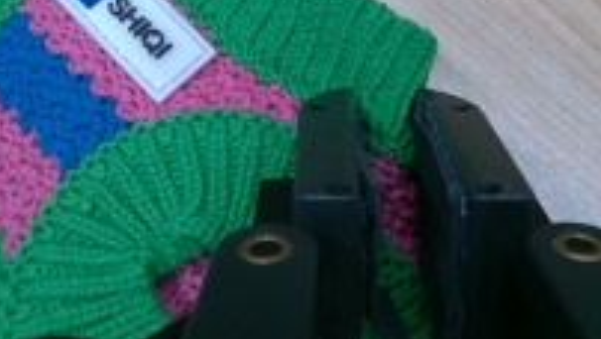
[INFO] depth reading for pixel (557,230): 6.9 cm.
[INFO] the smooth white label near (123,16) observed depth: 10.6 cm.
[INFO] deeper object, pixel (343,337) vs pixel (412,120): Pixel (412,120).
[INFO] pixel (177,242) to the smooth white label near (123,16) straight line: 4.0 cm.
